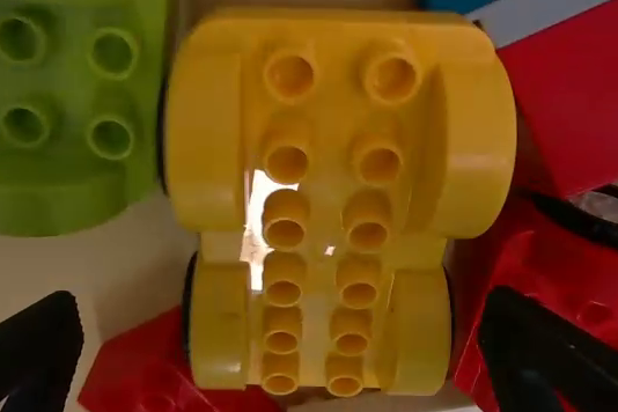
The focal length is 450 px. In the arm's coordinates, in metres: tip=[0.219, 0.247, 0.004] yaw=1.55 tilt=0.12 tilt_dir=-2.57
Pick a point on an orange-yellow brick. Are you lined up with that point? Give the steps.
Orange-yellow brick: at (376, 110)
Spot straight below the gripper: (283, 301)
Offset right in the picture: about 0.017 m
Offset up in the picture: about 0.043 m
Picture right, in the arm's axes = (cos(yaw), sin(yaw)) = (cos(1.55), sin(1.55)) = (0.021, 1.000)
Picture up, in the arm's axes = (-sin(yaw), cos(yaw)) = (-1.000, 0.021)
Move = offset right * picture right + offset up * picture up = 0.017 * (0.021, 1.000) + 0.043 * (-1.000, 0.021) = (-0.043, 0.018) m
Target = tip + move = (0.219, 0.247) + (-0.043, 0.018) = (0.176, 0.265) m
Length of the move = sqrt((-0.043)^2 + 0.018^2) = 0.047 m
Lined up (within 0.02 m)? 0.047 >= 0.02, so no
